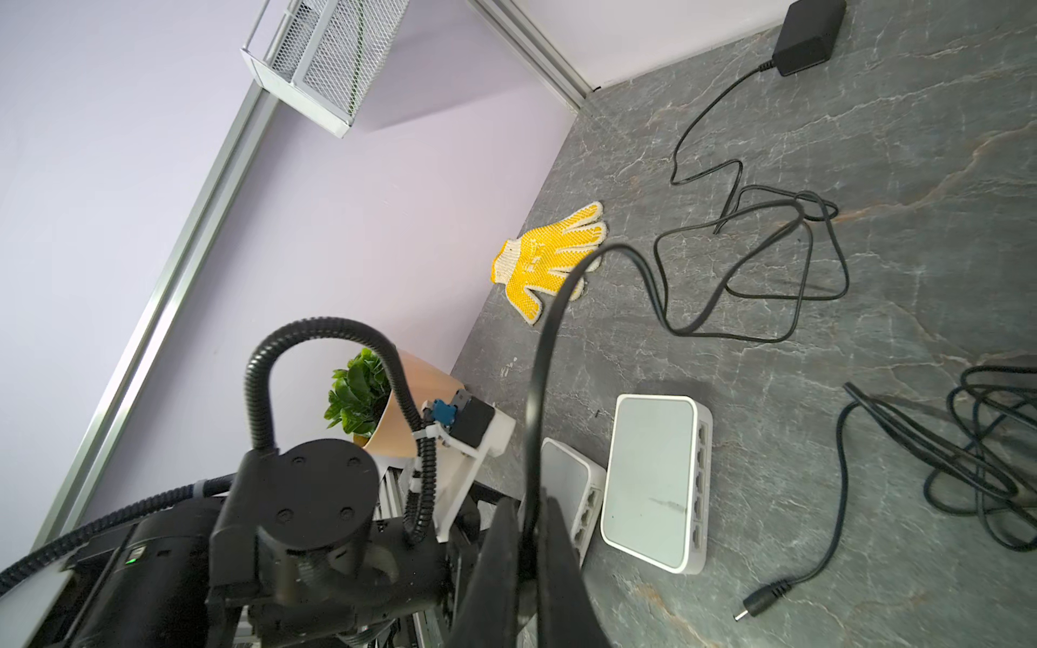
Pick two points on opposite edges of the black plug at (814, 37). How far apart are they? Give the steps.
Actual span ~ 4.2 cm
Endpoints: (782, 27), (833, 44)
Span in the image = sqrt((833 - 782)**2 + (44 - 27)**2) = 54 px
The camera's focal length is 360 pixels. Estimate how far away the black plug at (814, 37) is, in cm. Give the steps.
Depth = focal length * actual span / span in the image = 360 * 4.2 / 54 = 28.0 cm
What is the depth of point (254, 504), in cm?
17.5
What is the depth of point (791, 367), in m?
0.23
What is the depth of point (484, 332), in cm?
58.6
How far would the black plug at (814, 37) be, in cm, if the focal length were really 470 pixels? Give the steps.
Depth = focal length * actual span / span in the image = 470 * 4.2 / 54 = 36.6 cm
